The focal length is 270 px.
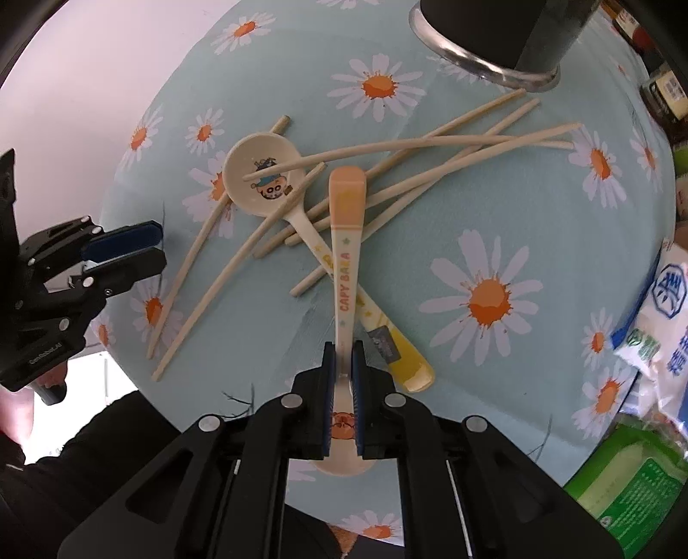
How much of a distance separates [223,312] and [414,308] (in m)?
0.102

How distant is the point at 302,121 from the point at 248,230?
0.068 m

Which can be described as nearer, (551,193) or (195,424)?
(195,424)

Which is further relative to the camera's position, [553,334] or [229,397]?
[229,397]

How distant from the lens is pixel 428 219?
0.118m

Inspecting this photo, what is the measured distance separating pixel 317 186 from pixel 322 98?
57 millimetres

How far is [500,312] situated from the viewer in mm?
114

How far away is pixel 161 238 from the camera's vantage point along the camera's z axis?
141 millimetres

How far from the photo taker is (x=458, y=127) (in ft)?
0.367

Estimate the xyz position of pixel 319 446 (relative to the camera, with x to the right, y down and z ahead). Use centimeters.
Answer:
(-0.6, 4.5, 6.4)

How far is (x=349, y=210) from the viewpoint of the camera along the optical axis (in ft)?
0.339

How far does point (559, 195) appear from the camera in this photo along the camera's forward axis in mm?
103

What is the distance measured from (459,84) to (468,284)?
117mm

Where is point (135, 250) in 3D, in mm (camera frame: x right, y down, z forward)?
(-132, -22, 130)

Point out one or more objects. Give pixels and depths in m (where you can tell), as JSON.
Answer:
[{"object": "daisy tablecloth", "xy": [489, 301], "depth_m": 0.115}, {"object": "green packet", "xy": [631, 486]}]

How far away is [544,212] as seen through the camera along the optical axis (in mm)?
106

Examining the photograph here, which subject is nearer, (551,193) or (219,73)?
(551,193)

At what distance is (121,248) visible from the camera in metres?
0.122
